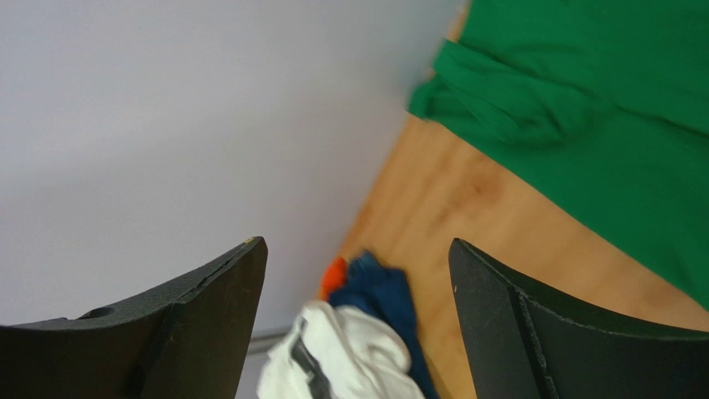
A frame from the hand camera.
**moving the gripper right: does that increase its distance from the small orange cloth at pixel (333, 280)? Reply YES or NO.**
YES

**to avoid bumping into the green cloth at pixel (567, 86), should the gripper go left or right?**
left

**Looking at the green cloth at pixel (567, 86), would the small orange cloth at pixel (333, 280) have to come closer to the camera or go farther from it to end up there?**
closer

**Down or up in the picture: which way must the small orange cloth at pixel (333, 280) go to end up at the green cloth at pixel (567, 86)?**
up

